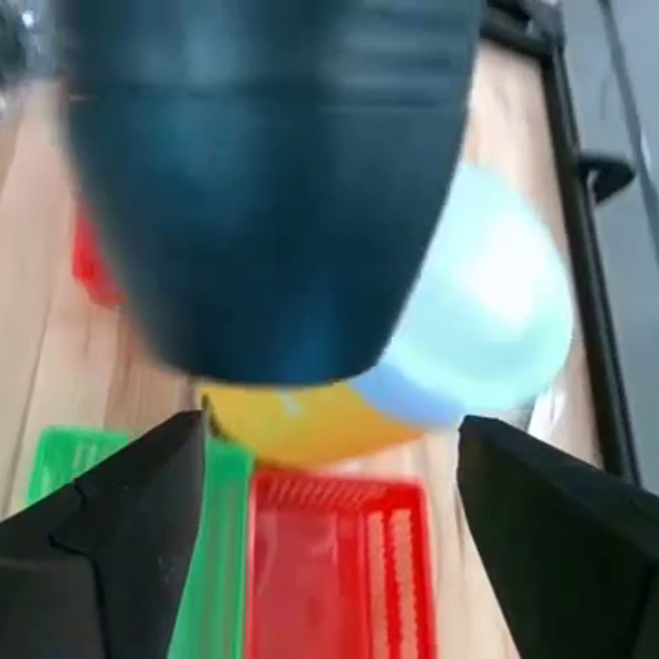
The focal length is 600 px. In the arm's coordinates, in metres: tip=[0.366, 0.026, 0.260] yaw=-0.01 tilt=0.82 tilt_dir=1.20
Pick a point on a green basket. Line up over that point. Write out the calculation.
Green basket: at (74, 447)
Where the gripper would land: (127, 532)
Error right in the picture ≈ -0.036 m
Error up in the picture ≈ 0.039 m
Picture right, in the arm's axes = (cos(yaw), sin(yaw)) = (cos(-0.01), sin(-0.01)) = (1.000, -0.010)
Picture up, in the arm's axes = (-sin(yaw), cos(yaw)) = (0.010, 1.000)
Move = error right × picture right + error up × picture up = -0.036 × (1.000, -0.010) + 0.039 × (0.010, 1.000) = (-0.036, 0.039) m
Target = tip + move = (0.366, 0.026) + (-0.036, 0.039) = (0.330, 0.065) m
Length of the move = √((-0.036)² + 0.039²) = 0.053 m
Already lined up (within 0.02 m)? 0.053 ≥ 0.02, so no
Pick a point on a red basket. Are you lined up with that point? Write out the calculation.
Red basket: at (341, 588)
Where the gripper would land: (127, 532)
Error right in the picture ≈ 0.138 m
Error up in the picture ≈ -0.031 m
Picture right, in the arm's axes = (cos(yaw), sin(yaw)) = (cos(-0.01), sin(-0.01)) = (1.000, -0.010)
Picture up, in the arm's axes = (-sin(yaw), cos(yaw)) = (0.010, 1.000)
Move = error right × picture right + error up × picture up = 0.138 × (1.000, -0.010) + (-0.031) × (0.010, 1.000) = (0.138, -0.032) m
Target = tip + move = (0.366, 0.026) + (0.138, -0.032) = (0.504, -0.006) m
Length of the move = √(0.138² + (-0.032)²) = 0.142 m
Lined up (within 0.02 m)? 0.142 ≥ 0.02, so no
